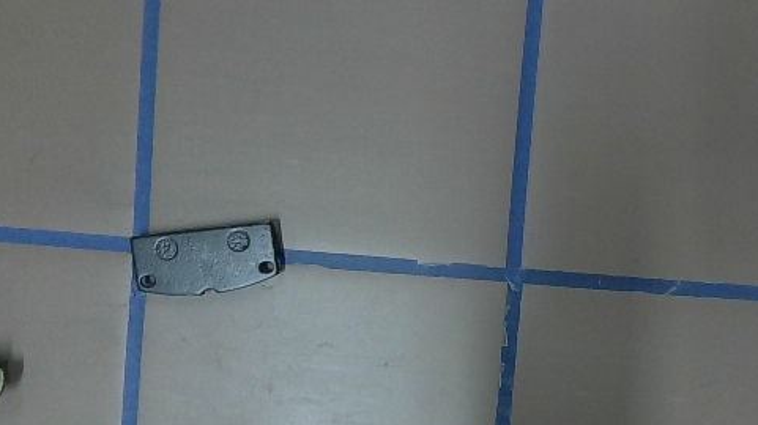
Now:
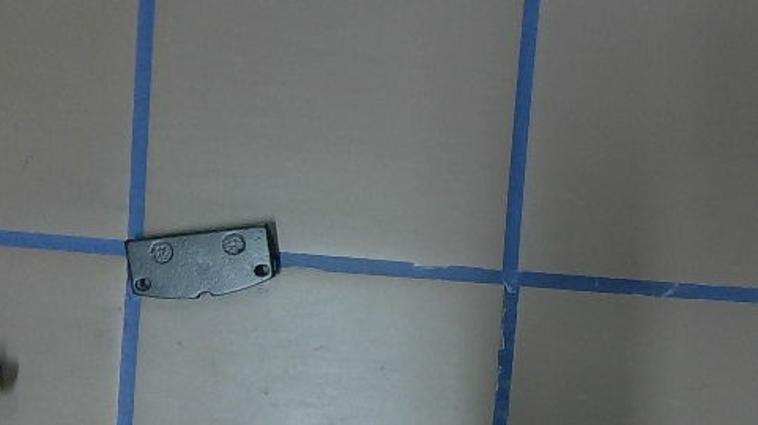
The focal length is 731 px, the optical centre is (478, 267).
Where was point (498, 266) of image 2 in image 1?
[501, 264]
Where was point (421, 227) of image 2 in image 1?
[425, 224]
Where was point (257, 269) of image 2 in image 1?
[262, 266]
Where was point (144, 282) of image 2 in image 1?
[148, 279]
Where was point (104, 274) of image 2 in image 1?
[109, 271]
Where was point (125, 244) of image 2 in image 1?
[130, 241]
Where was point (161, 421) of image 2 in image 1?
[166, 417]
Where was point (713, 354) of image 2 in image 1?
[715, 352]
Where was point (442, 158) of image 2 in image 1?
[445, 155]
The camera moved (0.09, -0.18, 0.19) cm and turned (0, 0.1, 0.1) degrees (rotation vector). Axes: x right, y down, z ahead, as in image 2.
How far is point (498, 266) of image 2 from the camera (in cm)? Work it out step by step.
In image 1: (501, 264)
Lens distortion: small
With the camera's turn undone = (501, 264) rotated by (0, -0.1, -0.1) degrees = (500, 264)
Shift in x = 500 - 498 = 2 px, too small to triangulate
Estimated depth ≈ 47.1 cm
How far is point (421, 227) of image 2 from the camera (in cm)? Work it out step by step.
In image 1: (425, 224)
Lens distortion: small
With the camera's turn undone = (425, 224) rotated by (0, -0.1, -0.1) degrees = (424, 224)
Shift in x = 424 - 421 = 3 px, too small to triangulate
Estimated depth ≈ 46.9 cm
